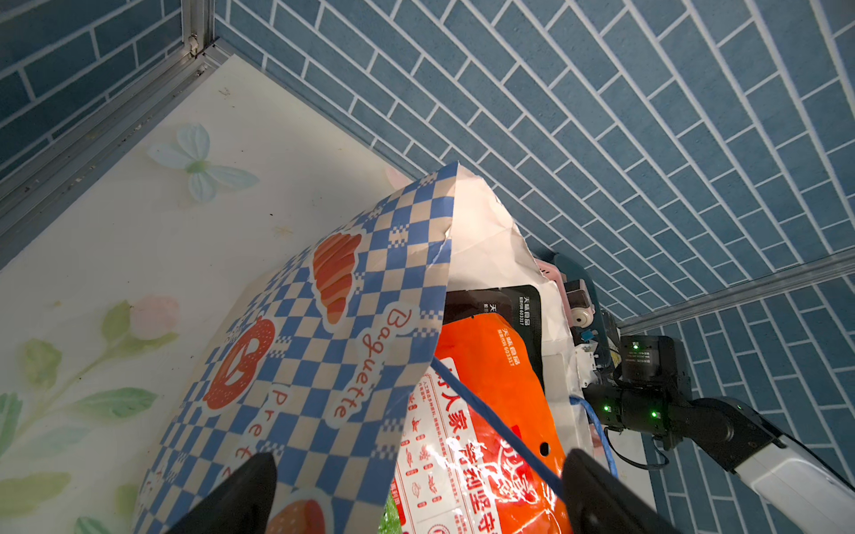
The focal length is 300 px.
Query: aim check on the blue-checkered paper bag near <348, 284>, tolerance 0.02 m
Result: No
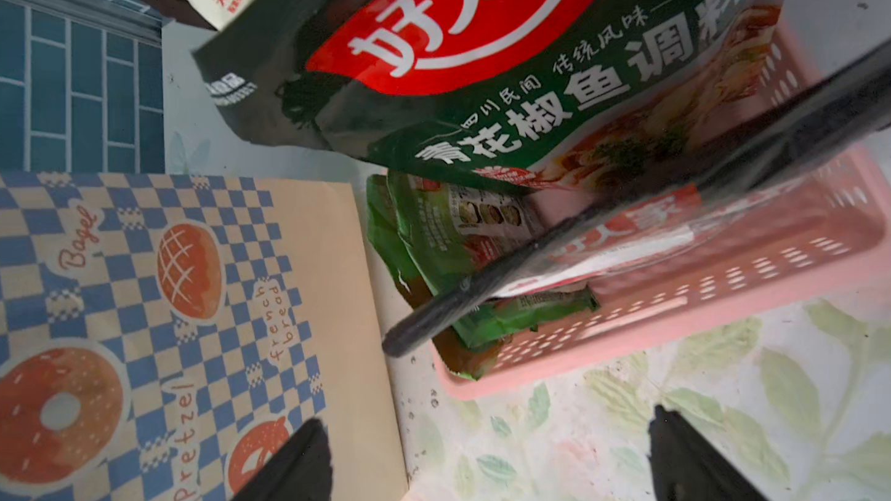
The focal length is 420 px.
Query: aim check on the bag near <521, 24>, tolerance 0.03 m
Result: No
